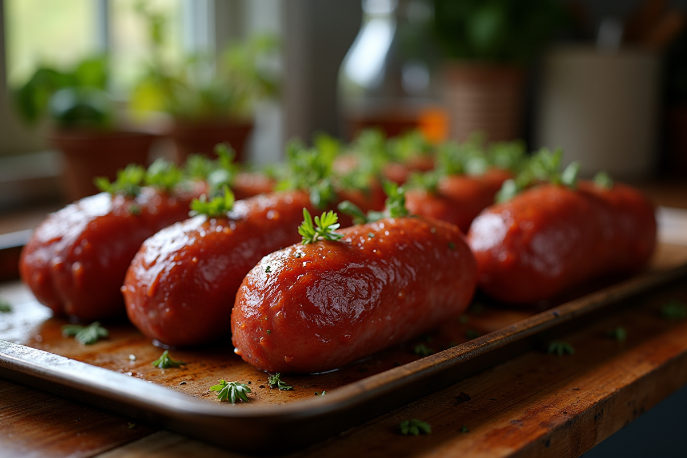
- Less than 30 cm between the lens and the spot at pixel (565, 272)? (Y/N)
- N
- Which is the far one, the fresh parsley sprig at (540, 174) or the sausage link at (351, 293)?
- the fresh parsley sprig
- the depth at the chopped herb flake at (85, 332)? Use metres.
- about 0.491 m
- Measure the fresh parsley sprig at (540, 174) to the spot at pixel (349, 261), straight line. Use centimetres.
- about 18.9 cm
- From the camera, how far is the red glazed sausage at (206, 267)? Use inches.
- about 18.6 in
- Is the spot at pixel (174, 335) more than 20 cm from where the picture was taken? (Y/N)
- Y
